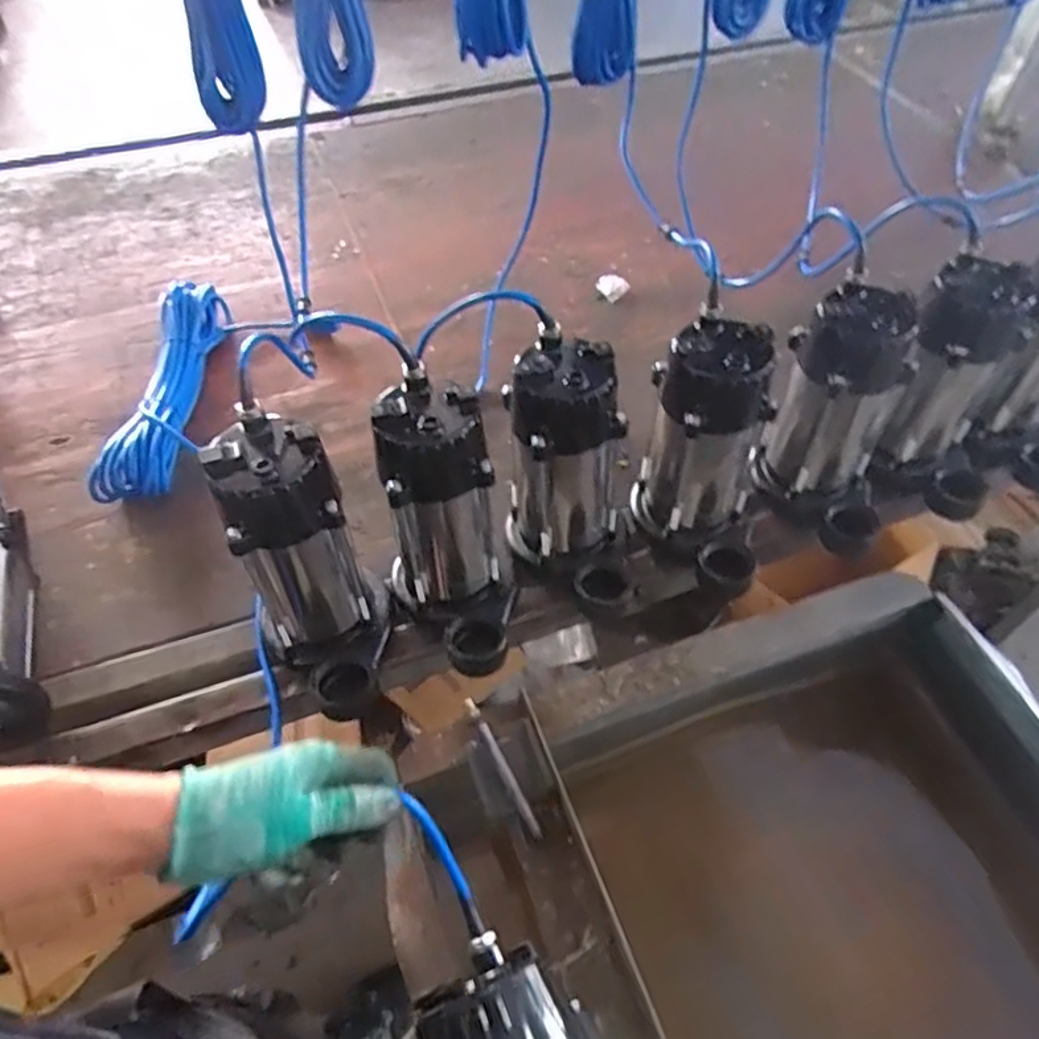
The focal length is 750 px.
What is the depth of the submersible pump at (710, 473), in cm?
70.4
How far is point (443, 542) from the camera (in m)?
0.60
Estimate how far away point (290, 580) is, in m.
0.57
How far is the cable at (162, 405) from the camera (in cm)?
90.6
